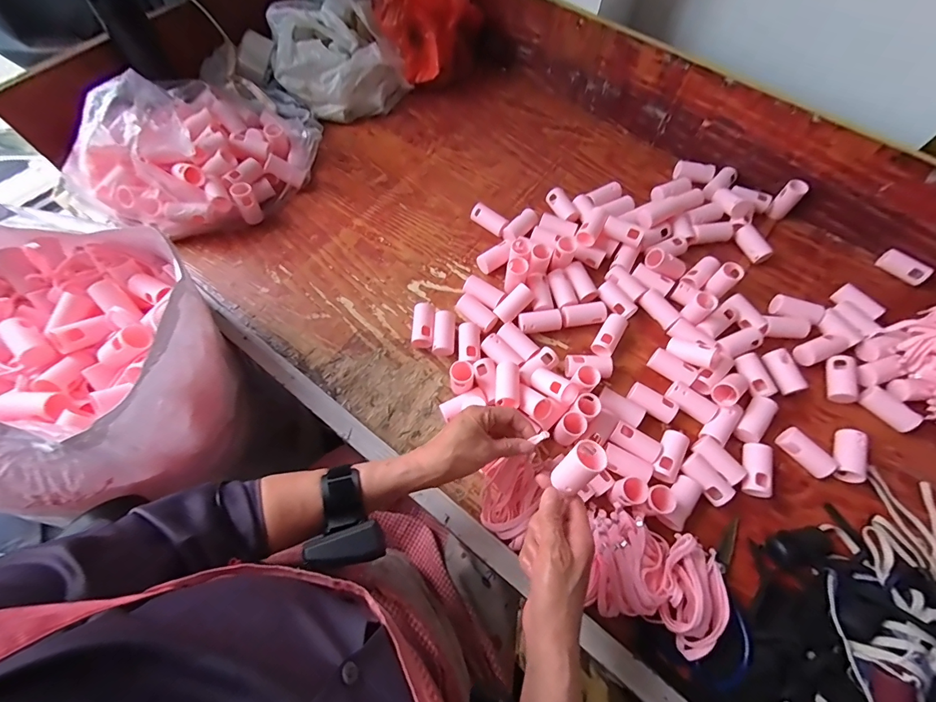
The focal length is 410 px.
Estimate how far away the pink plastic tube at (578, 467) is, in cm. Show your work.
Edge pixels: (557, 489), (601, 446)
Physical span ≈ 6.0 cm
Apparent span = √((601 − 557)² + (489 − 446)²) = 62 px
Depth = focal length × physical span / apparent span = 410 × 6.0 / 62 = 39.7 cm
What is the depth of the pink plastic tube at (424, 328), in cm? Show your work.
Edge pixels: (424, 302), (421, 349)
Physical span ≈ 7.1 cm
Apparent span = √((424 − 421)² + (349 − 302)²) = 47 px
Depth = focal length × physical span / apparent span = 410 × 7.1 / 47 = 61.9 cm
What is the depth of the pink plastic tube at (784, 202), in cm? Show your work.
Edge pixels: (803, 180), (769, 218)
Physical span ≈ 8.7 cm
Apparent span = √((803 − 769)² + (218 − 180)²) = 51 px
Depth = focal length × physical span / apparent span = 410 × 8.7 / 51 = 69.9 cm
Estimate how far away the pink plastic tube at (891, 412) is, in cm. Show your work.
Edge pixels: (863, 390), (916, 428)
Physical span ≈ 8.9 cm
Apparent span = √((916 − 863)² + (428 − 390)²) = 65 px
Depth = focal length × physical span / apparent span = 410 × 8.9 / 65 = 56.1 cm
